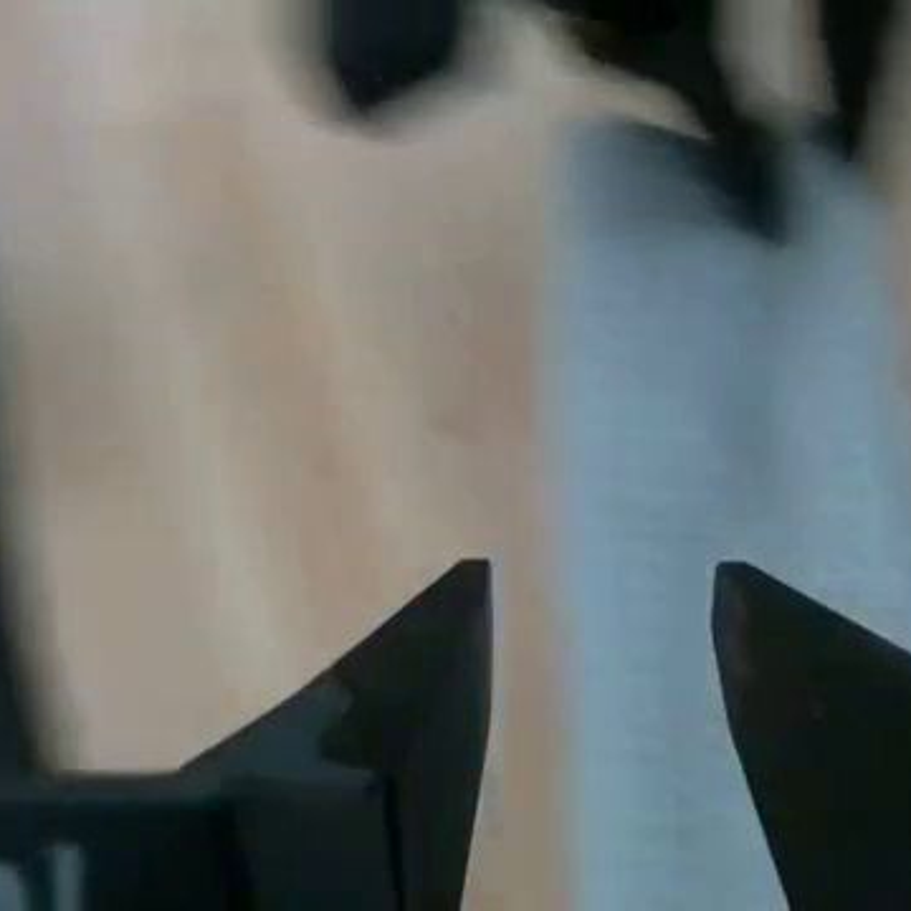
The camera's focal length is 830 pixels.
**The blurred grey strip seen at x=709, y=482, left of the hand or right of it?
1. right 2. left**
1. right

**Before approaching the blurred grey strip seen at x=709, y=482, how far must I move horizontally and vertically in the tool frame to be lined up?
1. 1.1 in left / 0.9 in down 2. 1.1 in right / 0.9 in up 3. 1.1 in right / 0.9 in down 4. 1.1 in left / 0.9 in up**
3. 1.1 in right / 0.9 in down

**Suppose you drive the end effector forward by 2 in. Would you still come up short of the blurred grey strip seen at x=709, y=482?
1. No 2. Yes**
2. Yes

